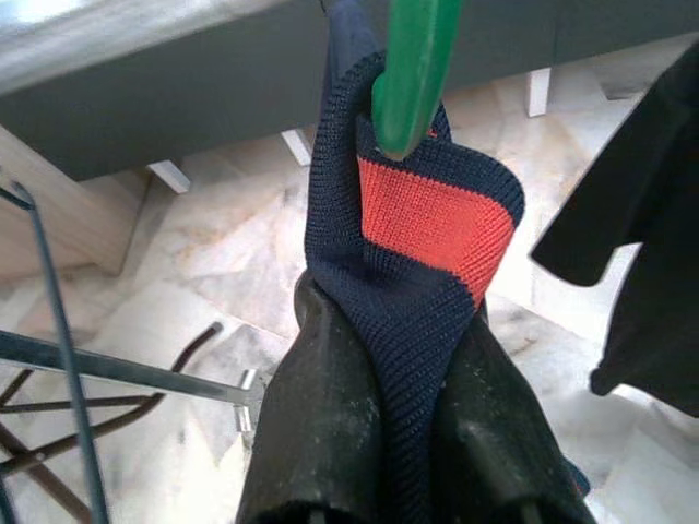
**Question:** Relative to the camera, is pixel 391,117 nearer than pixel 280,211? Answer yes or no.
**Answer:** Yes

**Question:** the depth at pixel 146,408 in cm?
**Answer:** 77 cm

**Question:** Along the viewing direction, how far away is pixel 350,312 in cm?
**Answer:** 7 cm

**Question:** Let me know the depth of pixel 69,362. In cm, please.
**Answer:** 36 cm

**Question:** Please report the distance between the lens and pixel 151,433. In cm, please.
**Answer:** 91 cm

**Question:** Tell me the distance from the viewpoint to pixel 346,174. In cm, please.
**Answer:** 8 cm

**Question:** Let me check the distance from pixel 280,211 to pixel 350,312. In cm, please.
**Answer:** 105 cm

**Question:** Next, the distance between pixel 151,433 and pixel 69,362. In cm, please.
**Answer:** 64 cm

